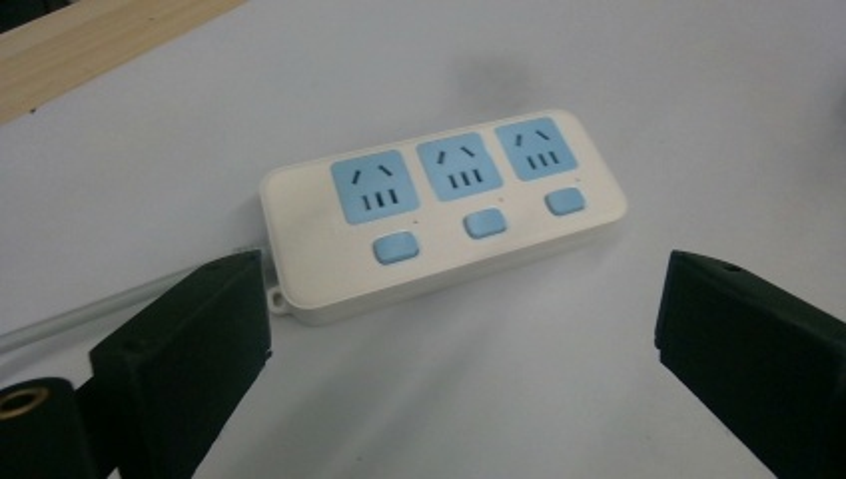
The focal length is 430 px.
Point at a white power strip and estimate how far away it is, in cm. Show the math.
Position in the image: (404, 216)
Endpoints: (273, 252), (609, 172)
Size in the image = √((609 - 273)² + (252 - 172)²) = 345 px
Physical size ≈ 16.4 cm
Distance = focal length × physical size / size in the image = 430 × 16.4 / 345 = 20.4 cm
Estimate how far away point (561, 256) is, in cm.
22.5
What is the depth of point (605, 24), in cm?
31.1
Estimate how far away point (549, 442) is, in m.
0.185
